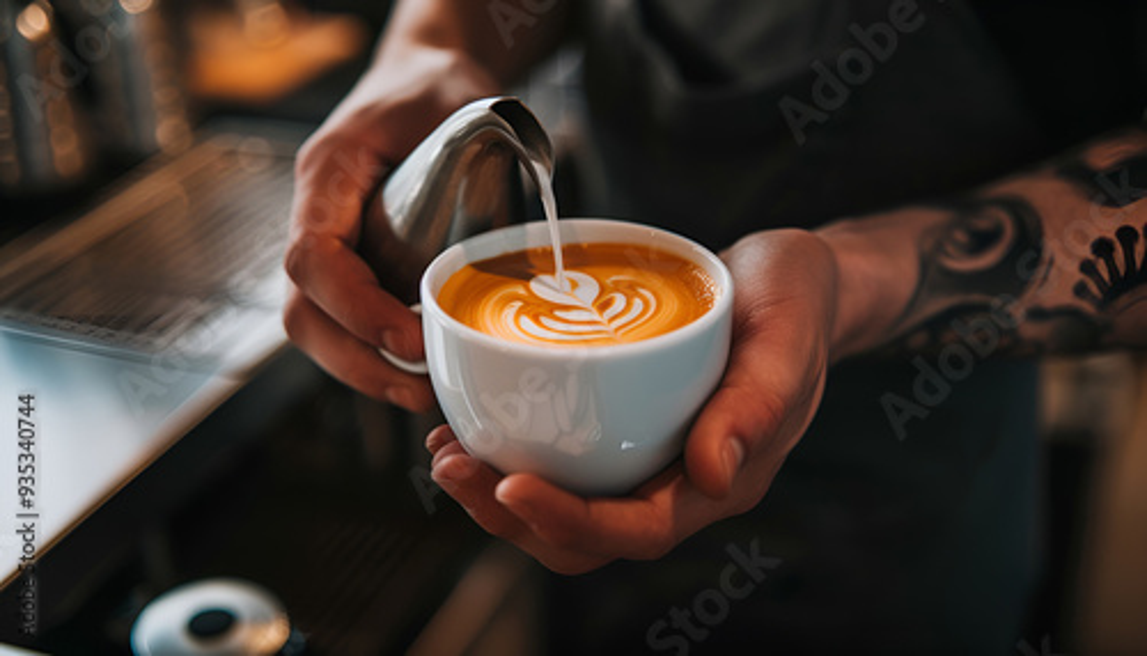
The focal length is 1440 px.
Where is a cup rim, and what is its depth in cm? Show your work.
Location: (583, 349)
Edge pixels: (418, 287), (732, 292)
Size in pixels = √((732 - 418)² + (292 - 287)²) = 314 px
Actual size ≈ 10.1 cm
Depth = focal length · actual size / size in pixels = 1440 · 10.1 / 314 = 46.3 cm
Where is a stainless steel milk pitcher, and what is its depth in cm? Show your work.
Location: (453, 189)
Edge pixels: (372, 264), (531, 113)
Size in pixels = √((531 - 372)² + (264 - 113)²) = 219 px
Actual size ≈ 7.7 cm
Depth = focal length · actual size / size in pixels = 1440 · 7.7 / 219 = 50.6 cm
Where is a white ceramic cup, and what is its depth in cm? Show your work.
Location: (574, 384)
Edge pixels: (427, 365), (719, 379)
Size in pixels = √((719 - 427)² + (379 - 365)²) = 292 px
Actual size ≈ 9.0 cm
Depth = focal length · actual size / size in pixels = 1440 · 9.0 / 292 = 44.4 cm
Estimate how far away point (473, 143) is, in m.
0.49
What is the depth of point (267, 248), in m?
0.72
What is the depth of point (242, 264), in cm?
70.8
